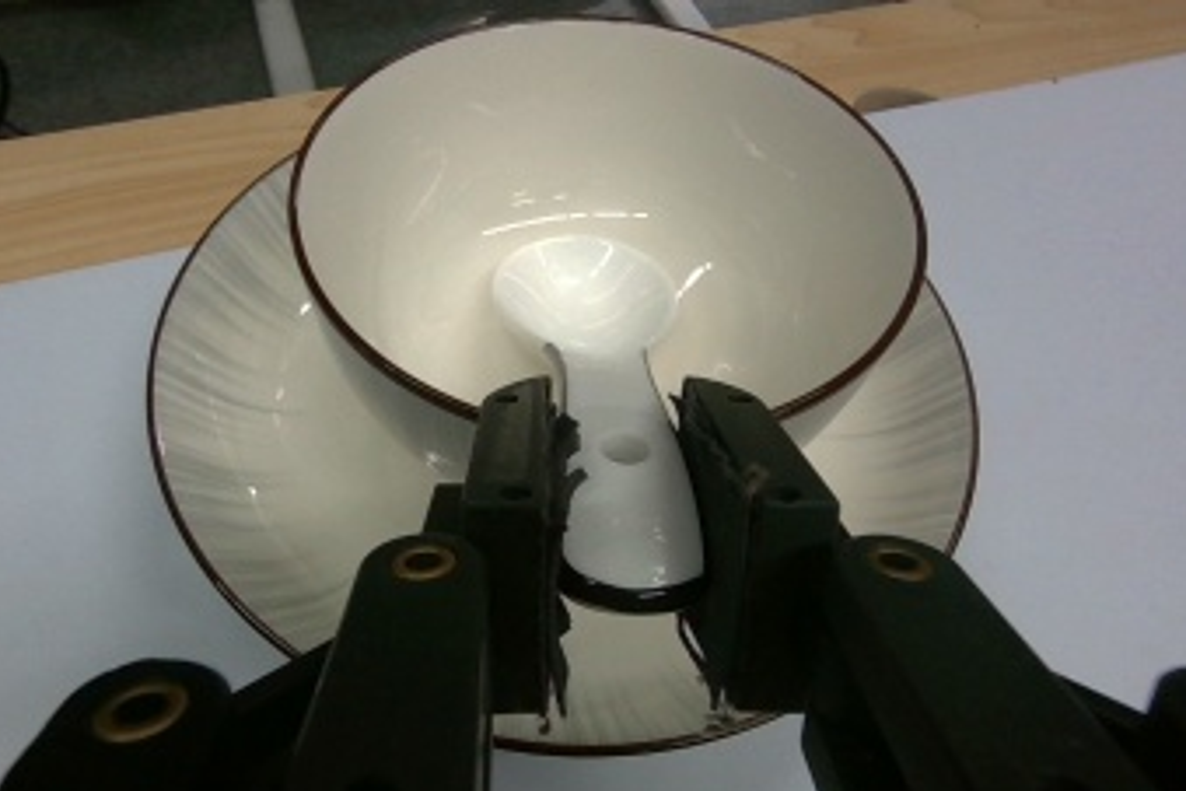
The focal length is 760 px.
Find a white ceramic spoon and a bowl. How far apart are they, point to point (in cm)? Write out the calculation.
White ceramic spoon: at (586, 292), depth ≈ 17.5 cm
Bowl: at (624, 131), depth ≈ 17.6 cm
Gap in the image plane ≈ 3.9 cm
Depth gap = 17.6 - 17.5 = 0.1 cm
Straight-line distance = √(gap in the image plane² + depth gap²) = √(3.9² + 0.1²) = 3.9 cm
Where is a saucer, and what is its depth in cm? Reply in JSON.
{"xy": [295, 467], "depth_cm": 16.7}
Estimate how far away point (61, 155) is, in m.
0.269
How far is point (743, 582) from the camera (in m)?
0.077
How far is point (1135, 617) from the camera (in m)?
0.175
